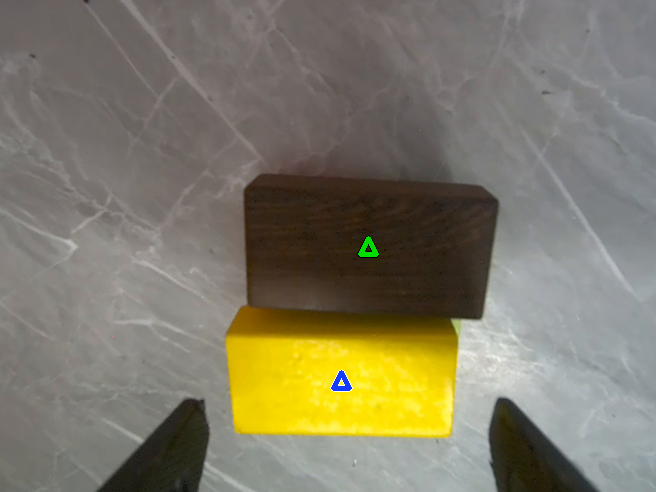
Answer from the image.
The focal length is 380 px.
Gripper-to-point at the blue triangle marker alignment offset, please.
0.001 m left, then 0.003 m up
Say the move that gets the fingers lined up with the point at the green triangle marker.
0.006 m right, then 0.038 m up
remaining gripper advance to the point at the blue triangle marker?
Around 0.010 m
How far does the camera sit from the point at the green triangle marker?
Around 0.092 m
